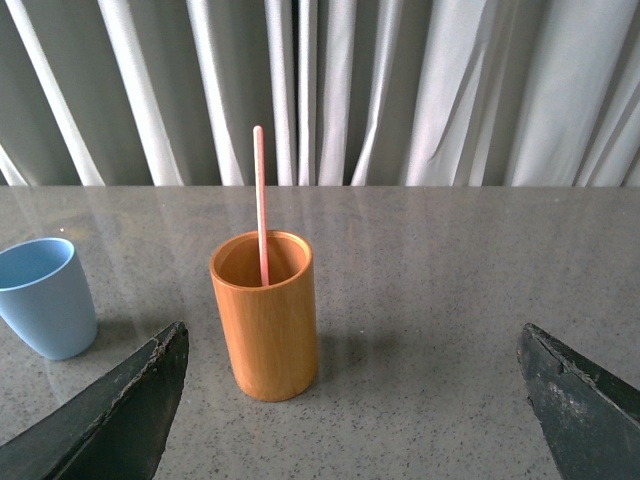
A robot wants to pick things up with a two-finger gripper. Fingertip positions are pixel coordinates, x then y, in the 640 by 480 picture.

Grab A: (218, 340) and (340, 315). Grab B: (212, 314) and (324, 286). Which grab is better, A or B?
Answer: B

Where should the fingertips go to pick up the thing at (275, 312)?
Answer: [[208, 281], [317, 268]]

